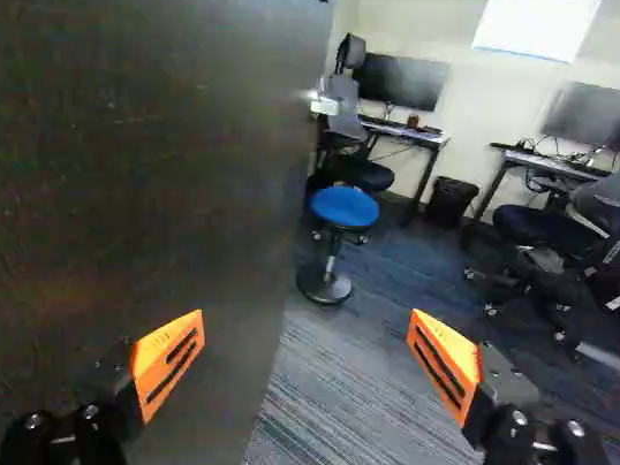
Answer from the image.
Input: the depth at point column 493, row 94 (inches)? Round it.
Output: Maybe 94 in.
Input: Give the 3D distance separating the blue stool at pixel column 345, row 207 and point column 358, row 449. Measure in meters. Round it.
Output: It comes to 0.93 m.
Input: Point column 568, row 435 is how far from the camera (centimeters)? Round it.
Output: 9 cm from the camera.
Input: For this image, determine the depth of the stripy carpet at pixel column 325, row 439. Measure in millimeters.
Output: 888 mm, roughly.
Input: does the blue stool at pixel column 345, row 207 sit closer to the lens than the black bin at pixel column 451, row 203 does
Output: Yep.
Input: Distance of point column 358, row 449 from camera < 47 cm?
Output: Nope.
